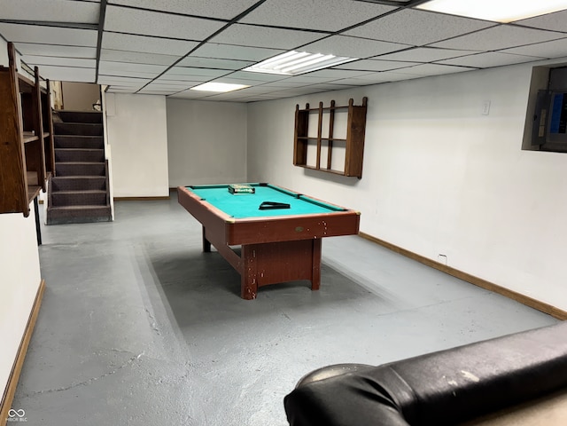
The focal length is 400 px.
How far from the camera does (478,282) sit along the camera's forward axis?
13.0 feet

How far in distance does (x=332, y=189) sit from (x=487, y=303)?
10.7 feet

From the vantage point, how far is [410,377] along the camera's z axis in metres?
1.04

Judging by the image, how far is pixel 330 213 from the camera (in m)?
3.45

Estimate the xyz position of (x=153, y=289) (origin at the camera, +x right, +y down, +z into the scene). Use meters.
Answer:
(-1.21, 0.72, 3.71)

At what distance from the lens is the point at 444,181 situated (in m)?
4.29

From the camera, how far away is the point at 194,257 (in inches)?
182

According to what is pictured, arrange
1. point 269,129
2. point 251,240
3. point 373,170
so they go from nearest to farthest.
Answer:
point 251,240, point 373,170, point 269,129

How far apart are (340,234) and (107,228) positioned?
388cm

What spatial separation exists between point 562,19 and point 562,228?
1.81 metres

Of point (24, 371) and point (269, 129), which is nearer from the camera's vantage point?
point (24, 371)

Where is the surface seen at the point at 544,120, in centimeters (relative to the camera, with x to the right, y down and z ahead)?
(227, -80, 345)

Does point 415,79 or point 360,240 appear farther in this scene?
point 360,240

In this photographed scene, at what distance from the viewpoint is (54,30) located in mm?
2535

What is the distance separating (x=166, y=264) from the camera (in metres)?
4.36

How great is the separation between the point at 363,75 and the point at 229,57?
5.68 ft

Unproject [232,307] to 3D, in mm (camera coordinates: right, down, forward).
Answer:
(-431, 798, 3354)

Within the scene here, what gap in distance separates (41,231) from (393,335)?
5.02 m

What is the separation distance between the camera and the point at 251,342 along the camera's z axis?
2811 mm

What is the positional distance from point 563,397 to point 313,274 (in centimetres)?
265

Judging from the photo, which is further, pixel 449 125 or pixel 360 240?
pixel 360 240

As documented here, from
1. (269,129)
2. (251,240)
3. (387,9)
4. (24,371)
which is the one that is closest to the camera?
(387,9)

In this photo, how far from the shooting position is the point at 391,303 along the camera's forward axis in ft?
11.5
